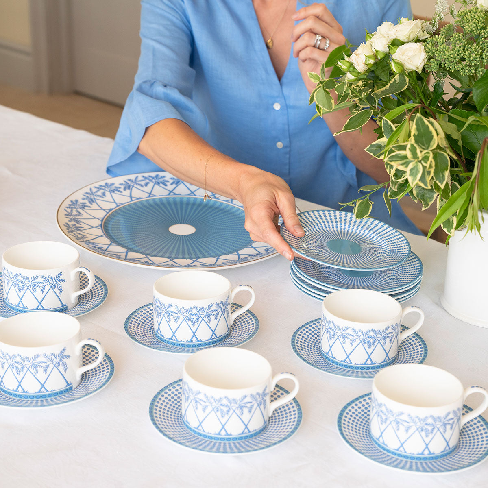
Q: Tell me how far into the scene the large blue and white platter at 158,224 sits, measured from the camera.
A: About 127.1 cm
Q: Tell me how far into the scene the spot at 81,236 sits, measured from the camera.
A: About 122.0 cm
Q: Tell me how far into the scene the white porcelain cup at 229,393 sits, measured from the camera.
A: About 87.7 cm
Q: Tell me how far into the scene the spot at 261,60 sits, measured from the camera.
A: About 150.8 cm
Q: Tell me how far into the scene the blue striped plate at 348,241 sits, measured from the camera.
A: About 119.8 cm
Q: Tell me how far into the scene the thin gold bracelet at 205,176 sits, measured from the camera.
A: About 131.1 cm
